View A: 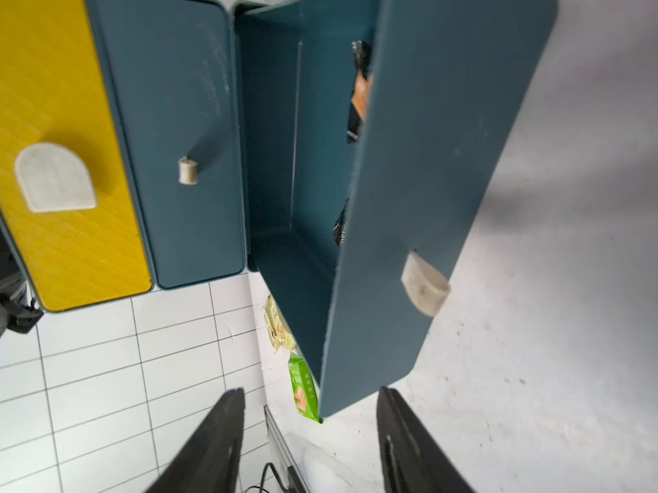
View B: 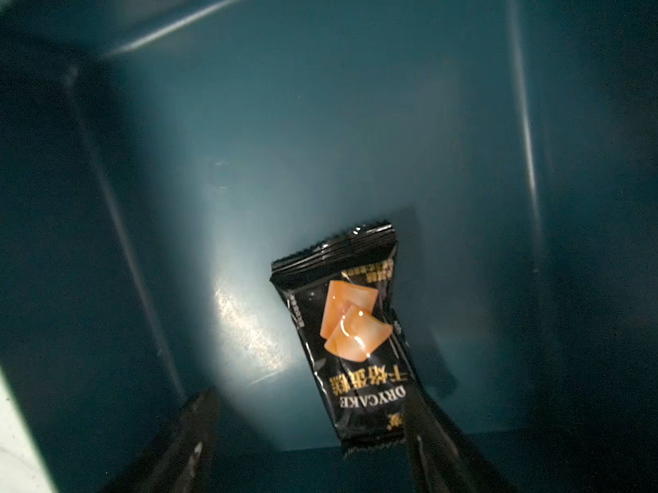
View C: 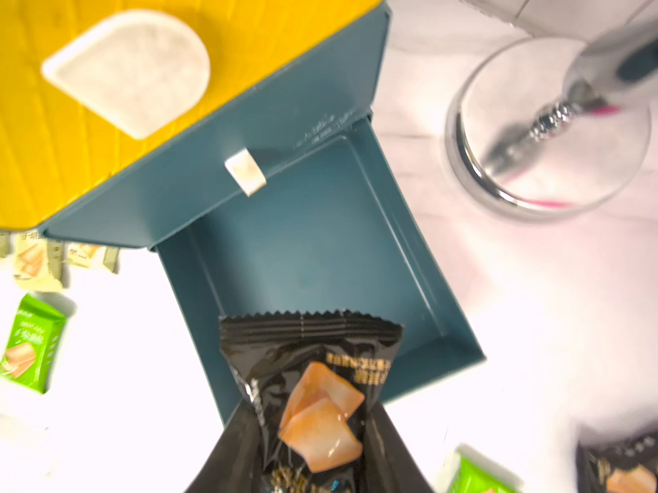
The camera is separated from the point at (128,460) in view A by 58.3 centimetres.
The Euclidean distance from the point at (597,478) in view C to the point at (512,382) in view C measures 7.5 centimetres.
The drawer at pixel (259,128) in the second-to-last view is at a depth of 11.9 centimetres.
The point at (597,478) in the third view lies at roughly 21.8 centimetres from the camera.
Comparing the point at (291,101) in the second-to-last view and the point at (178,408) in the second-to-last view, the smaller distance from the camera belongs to the point at (291,101) in the second-to-last view.
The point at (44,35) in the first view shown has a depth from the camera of 13.0 centimetres.
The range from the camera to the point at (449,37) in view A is 7.5 centimetres.
